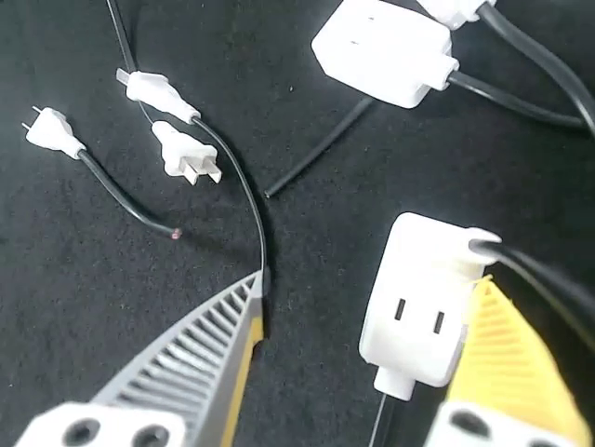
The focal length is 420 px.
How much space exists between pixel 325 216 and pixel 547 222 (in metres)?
0.078

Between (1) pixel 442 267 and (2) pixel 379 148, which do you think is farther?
(2) pixel 379 148

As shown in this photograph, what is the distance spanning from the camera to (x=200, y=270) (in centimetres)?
19.0

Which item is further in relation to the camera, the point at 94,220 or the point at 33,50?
the point at 33,50

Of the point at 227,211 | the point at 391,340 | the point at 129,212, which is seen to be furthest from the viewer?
the point at 129,212

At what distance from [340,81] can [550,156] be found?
0.292 feet

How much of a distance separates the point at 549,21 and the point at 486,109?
0.042m

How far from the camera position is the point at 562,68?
0.505 ft

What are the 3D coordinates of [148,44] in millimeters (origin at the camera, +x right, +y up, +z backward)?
(-83, 103, -253)

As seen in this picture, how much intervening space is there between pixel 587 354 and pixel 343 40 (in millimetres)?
139

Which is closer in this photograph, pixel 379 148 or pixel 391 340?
pixel 391 340

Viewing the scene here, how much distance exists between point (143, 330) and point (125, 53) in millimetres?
167

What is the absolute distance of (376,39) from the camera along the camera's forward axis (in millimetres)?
166

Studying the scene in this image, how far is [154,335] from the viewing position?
189 mm

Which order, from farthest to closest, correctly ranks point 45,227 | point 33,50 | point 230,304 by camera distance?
point 33,50
point 45,227
point 230,304

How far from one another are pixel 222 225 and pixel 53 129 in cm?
13.5

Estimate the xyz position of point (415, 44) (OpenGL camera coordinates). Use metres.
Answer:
(0.048, 0.065, -0.159)

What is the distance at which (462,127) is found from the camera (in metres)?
0.162

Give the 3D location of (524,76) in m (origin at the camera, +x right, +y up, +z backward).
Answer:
(0.089, 0.053, -0.159)

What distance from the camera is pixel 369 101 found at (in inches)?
7.14

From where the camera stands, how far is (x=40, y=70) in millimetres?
290

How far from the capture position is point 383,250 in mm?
160

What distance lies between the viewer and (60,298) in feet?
0.716
